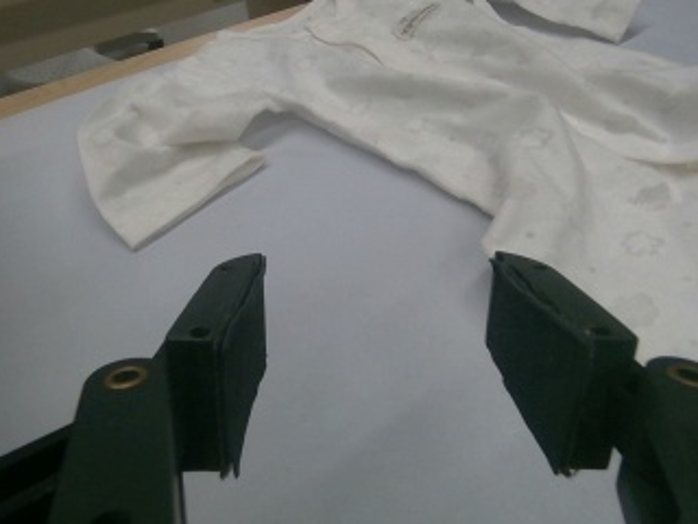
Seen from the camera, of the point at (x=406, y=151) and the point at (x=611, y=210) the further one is the point at (x=406, y=151).
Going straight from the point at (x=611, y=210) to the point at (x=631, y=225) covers 1 centimeter.
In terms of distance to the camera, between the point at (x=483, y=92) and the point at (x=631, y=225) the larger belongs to the point at (x=483, y=92).
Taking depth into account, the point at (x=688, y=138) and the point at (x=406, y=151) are 15 centimeters apart.
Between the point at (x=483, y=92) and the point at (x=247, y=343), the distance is 25 centimeters.
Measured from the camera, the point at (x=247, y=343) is 8 centimeters away.
